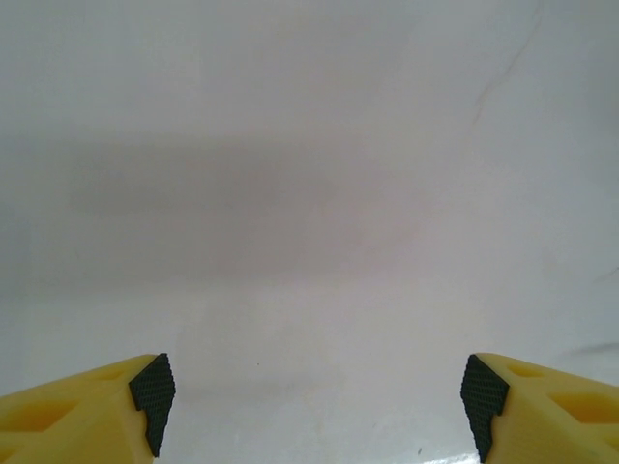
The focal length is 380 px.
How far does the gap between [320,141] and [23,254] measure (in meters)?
0.187

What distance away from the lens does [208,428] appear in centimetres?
20.7

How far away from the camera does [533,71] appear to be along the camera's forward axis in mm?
306

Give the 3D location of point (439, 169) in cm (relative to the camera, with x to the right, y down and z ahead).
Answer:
(9.2, -4.4, 27.0)

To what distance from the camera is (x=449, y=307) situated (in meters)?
0.249

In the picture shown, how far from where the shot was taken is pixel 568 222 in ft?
0.925

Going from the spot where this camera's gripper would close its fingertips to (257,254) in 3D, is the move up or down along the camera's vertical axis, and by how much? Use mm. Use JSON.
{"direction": "up", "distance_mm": 21}

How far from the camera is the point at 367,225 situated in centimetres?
25.0

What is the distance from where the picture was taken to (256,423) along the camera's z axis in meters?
0.213

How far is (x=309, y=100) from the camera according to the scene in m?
0.261

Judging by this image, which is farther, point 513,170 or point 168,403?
point 513,170

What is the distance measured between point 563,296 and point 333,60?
0.235m

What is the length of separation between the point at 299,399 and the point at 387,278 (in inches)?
3.58

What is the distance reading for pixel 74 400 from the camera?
0.072m

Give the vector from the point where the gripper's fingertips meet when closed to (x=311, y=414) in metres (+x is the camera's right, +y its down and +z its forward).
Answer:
(0.000, 0.071, 0.126)

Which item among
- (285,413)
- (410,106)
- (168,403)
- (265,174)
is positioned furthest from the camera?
(410,106)

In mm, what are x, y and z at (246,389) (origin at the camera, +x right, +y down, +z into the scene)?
(-36, 90, 215)

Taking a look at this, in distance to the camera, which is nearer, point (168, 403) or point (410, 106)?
point (168, 403)

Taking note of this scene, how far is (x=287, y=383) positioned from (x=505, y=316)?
15.3 cm

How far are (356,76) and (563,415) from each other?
0.831ft

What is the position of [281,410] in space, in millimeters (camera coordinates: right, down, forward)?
(-16, 102, 217)

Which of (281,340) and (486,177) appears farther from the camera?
(486,177)

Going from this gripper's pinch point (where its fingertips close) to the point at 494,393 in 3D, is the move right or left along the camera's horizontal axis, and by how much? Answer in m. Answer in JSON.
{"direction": "right", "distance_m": 0.037}

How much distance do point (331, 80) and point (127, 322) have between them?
204 mm

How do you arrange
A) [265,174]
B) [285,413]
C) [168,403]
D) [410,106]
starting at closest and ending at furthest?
[168,403], [285,413], [265,174], [410,106]

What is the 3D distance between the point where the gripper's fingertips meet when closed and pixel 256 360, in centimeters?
13.6

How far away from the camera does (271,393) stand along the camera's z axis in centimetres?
21.7
